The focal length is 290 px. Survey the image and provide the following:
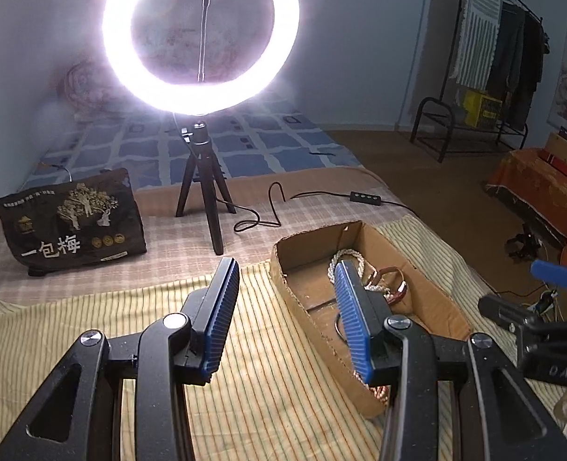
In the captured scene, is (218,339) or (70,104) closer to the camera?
(218,339)

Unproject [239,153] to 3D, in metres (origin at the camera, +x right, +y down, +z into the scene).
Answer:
(-0.124, -0.213, 0.781)

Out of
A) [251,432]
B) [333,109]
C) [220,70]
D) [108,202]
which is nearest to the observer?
[251,432]

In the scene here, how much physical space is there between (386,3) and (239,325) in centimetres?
208.2

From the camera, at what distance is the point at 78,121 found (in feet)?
2.89

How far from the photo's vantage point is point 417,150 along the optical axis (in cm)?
184.5

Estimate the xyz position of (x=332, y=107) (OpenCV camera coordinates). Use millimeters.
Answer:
(343, -841, 1842)

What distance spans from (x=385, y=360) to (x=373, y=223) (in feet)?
1.69

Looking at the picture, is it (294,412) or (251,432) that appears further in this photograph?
(294,412)

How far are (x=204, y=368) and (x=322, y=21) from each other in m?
1.88

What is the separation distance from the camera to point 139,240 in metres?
0.41

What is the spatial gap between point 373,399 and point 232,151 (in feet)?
2.37

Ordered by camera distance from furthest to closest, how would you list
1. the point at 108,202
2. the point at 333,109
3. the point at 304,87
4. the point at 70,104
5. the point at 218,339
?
the point at 333,109
the point at 304,87
the point at 70,104
the point at 108,202
the point at 218,339

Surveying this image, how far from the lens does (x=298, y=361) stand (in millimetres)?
327

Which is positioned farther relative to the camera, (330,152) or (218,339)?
(330,152)

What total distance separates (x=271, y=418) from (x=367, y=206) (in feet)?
1.53

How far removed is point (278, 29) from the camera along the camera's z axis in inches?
12.22

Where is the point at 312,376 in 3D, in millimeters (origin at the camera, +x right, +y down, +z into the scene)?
(34, 175, 311)

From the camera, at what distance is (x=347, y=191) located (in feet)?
2.12

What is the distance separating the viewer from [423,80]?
6.232ft

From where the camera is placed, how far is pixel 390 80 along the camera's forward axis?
183.1 cm

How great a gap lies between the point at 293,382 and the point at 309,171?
514mm

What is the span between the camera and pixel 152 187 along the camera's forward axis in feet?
1.98
